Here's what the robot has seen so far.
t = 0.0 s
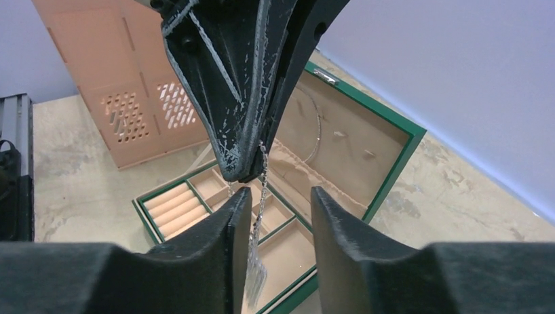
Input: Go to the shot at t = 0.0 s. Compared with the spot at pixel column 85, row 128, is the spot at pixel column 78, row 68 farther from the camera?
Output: no
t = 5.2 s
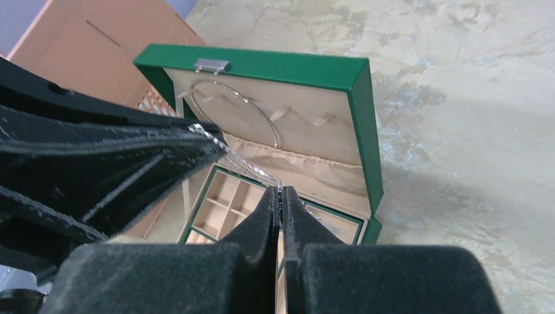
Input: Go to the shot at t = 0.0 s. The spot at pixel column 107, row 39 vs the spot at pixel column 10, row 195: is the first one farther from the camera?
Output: no
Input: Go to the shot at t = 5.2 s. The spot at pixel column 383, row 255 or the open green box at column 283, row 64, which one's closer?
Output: the spot at pixel column 383, row 255
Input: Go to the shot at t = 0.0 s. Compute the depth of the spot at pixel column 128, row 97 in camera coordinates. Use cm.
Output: 43.8 centimeters
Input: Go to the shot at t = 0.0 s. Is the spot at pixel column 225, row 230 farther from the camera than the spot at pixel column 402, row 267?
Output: yes
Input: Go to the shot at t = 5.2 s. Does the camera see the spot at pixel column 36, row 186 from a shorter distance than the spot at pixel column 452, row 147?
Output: yes
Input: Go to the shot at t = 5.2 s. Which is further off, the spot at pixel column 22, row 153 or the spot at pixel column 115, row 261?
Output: the spot at pixel column 22, row 153
